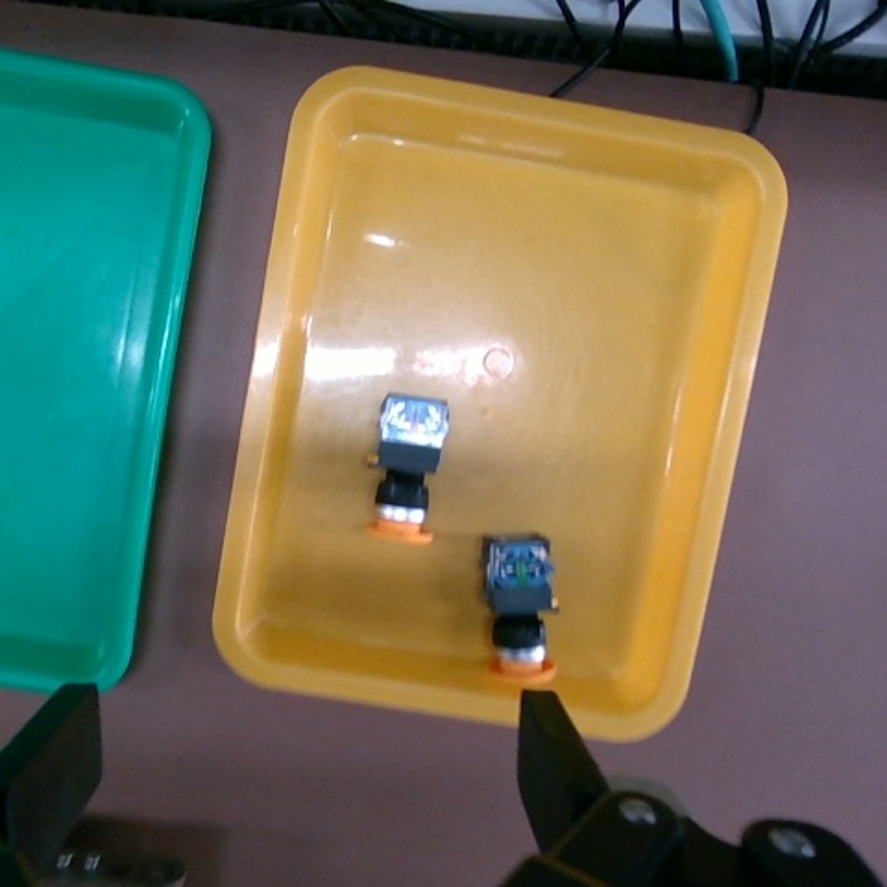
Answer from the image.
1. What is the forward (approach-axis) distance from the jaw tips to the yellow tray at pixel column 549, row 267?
26 cm.
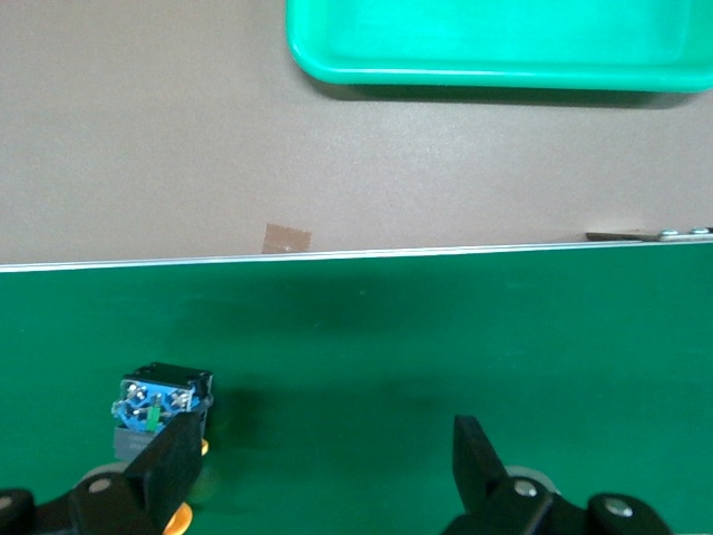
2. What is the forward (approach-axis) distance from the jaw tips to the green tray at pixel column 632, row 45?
11 cm.
